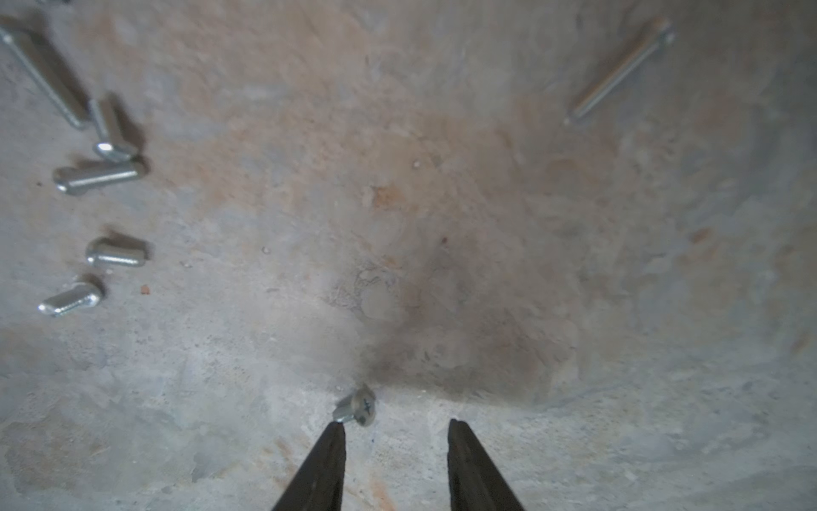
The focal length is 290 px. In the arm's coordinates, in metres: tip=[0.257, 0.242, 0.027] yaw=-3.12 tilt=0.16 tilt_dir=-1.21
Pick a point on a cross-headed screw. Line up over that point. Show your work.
Cross-headed screw: at (360, 406)
Where the gripper would land: (400, 401)
Offset right in the picture: about -0.014 m
Offset up in the picture: about -0.002 m
Picture right, in the arm's axes = (cos(yaw), sin(yaw)) = (cos(-3.12), sin(-3.12)) = (-1.000, -0.022)
Picture up, in the arm's axes = (-sin(yaw), cos(yaw)) = (0.022, -1.000)
Move = offset right * picture right + offset up * picture up = -0.014 * (-1.000, -0.022) + (-0.002) * (0.022, -1.000) = (0.014, 0.002) m
Goal = tip + move = (0.257, 0.242) + (0.014, 0.002) = (0.271, 0.244) m
Length of the move = sqrt(0.014^2 + 0.002^2) = 0.014 m
Already lined up (within 0.02 m)? 0.014 < 0.02, so yes
